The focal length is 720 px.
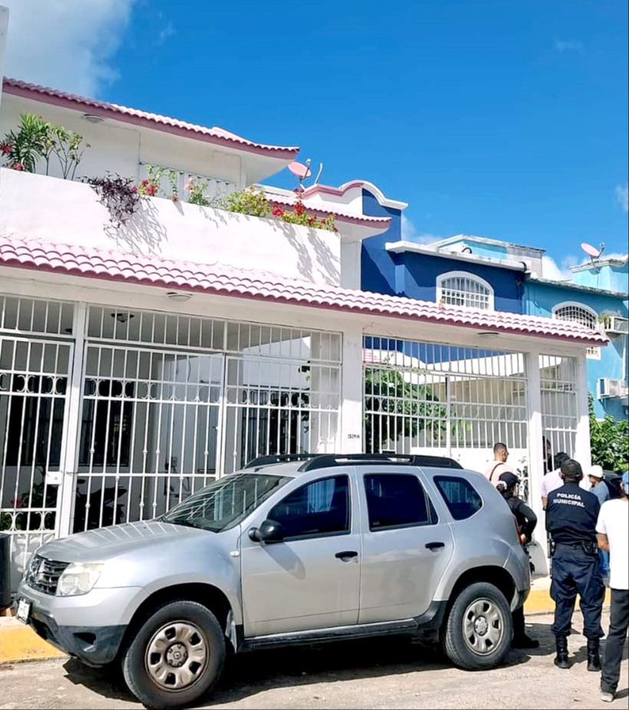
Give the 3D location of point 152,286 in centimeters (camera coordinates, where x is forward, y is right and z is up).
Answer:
(807, -180, 76)

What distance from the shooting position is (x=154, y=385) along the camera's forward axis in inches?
428

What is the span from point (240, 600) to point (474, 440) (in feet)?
21.6

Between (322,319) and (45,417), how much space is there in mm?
4625

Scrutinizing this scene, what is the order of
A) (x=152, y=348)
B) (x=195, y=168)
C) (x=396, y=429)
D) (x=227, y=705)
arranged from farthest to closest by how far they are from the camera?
(x=195, y=168) > (x=396, y=429) > (x=152, y=348) > (x=227, y=705)

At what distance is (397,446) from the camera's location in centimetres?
1044

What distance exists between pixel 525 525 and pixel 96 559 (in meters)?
4.48

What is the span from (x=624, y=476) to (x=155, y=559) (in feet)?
11.5

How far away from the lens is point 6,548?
7.40 metres

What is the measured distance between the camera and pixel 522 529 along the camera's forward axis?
750 centimetres

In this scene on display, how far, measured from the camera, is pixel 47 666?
19.9ft

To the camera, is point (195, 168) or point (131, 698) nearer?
point (131, 698)

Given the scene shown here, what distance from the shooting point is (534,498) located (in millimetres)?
11344

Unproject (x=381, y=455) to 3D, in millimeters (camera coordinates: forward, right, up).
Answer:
(6445, 593, -892)

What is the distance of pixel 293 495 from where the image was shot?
5.69 metres

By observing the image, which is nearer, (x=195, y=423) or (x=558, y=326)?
(x=195, y=423)

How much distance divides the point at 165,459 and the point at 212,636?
16.0 ft

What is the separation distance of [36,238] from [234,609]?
20.0 feet

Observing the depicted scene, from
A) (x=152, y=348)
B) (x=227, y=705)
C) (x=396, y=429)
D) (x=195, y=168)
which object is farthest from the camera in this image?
(x=195, y=168)

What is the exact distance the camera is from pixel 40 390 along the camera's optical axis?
25.7 ft

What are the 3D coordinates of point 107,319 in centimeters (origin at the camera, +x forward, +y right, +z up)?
(919, -262, 45)

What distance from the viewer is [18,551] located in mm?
7750

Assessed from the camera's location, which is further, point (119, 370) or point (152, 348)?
point (119, 370)
